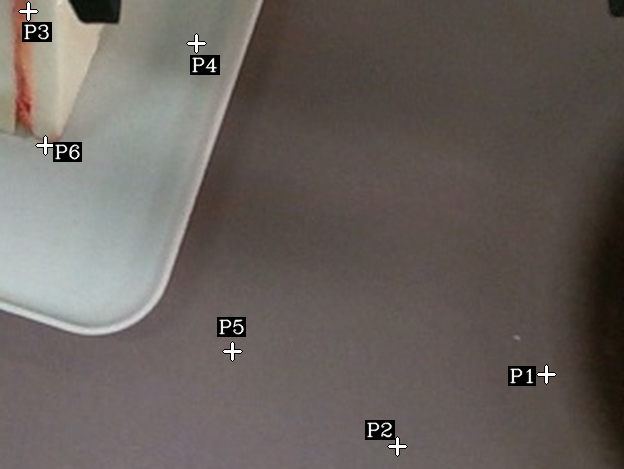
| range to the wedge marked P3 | 35.2 cm |
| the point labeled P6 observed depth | 37.7 cm |
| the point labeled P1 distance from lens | 40.6 cm |
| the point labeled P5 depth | 37.9 cm |
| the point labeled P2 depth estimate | 38.6 cm |
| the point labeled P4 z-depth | 39.9 cm |
